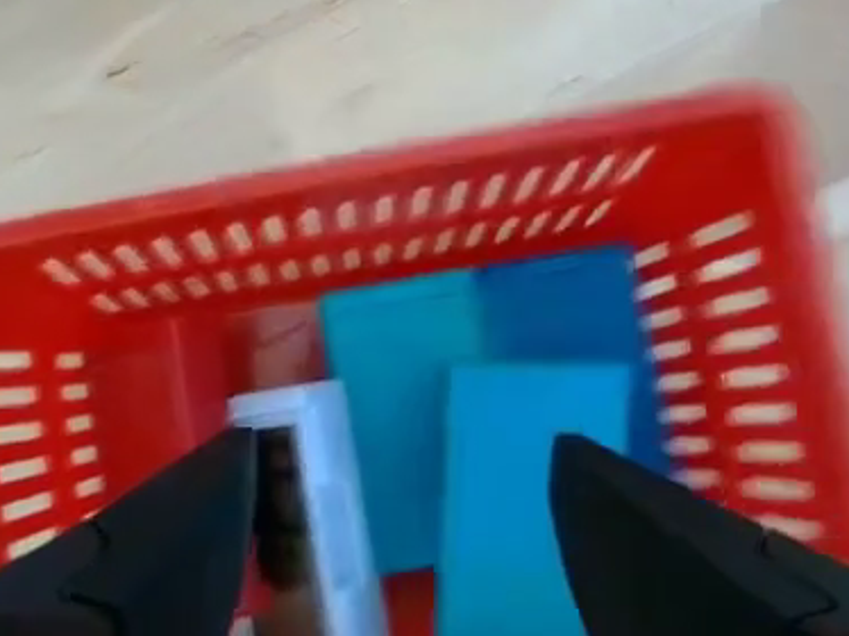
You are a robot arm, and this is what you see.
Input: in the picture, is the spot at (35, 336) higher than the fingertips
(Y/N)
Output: Y
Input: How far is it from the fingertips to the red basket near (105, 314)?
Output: About 0.086m
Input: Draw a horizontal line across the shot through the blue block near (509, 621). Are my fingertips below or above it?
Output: Above
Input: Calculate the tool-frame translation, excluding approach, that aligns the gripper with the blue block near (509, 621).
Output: Right: 0.024m, then down: 0.046m
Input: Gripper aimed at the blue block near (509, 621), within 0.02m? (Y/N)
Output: N
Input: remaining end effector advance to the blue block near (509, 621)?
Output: About 0.019m
